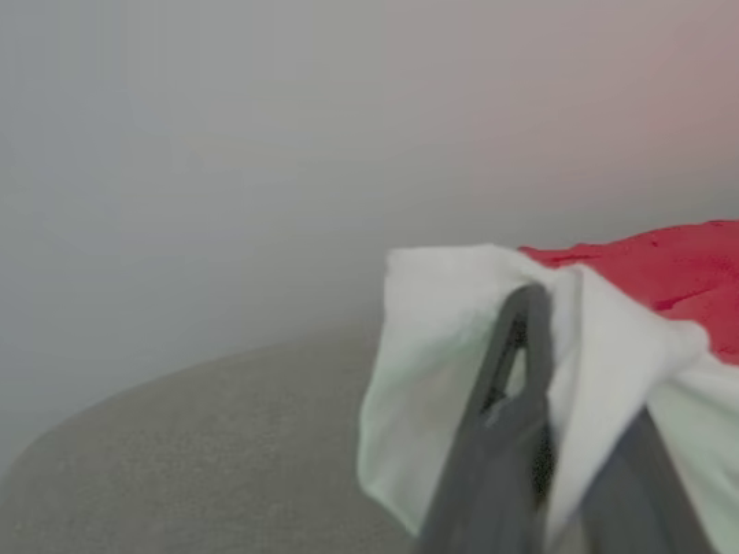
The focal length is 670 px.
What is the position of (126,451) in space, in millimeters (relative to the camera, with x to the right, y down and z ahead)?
(-126, 93, 417)

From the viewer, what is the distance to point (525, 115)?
1.233 ft

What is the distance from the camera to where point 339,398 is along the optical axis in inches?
14.61

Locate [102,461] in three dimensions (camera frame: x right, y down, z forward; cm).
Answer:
(-13.9, 9.8, 41.9)

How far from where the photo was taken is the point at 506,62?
0.35 metres

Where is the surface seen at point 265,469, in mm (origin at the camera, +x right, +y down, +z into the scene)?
(-48, 94, 365)

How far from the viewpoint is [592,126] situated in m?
0.38

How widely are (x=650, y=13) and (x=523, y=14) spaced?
0.225ft

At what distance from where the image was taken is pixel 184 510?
14.68 inches

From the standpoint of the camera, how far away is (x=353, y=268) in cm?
48.5

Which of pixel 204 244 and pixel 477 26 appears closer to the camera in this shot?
pixel 477 26

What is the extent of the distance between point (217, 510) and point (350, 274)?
18.0 centimetres

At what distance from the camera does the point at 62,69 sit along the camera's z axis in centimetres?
39.5

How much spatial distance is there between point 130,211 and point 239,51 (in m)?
0.14

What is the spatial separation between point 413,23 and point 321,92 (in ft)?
0.22

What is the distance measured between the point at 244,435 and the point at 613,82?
0.902 ft

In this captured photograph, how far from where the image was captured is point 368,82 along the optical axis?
37.1cm

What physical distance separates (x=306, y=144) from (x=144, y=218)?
0.12 m

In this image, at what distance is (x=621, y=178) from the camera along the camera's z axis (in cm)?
40.5
